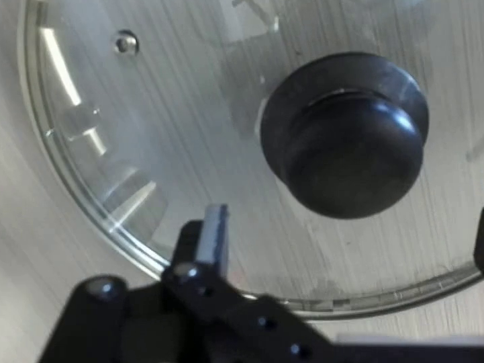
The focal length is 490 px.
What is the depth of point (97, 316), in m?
0.100
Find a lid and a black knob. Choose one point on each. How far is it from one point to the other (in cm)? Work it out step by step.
Lid: pixel (358, 81), depth ≈ 17.1 cm
Black knob: pixel (346, 109), depth ≈ 16.1 cm
Difference across the image ≈ 1.3 cm
Depth difference = 17.1 - 16.1 = 1.0 cm
Total distance = √(difference across the image² + depth difference²) = √(1.3² + 1.0²) = 1.6 cm
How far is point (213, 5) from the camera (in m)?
0.181
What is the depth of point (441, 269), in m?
0.248
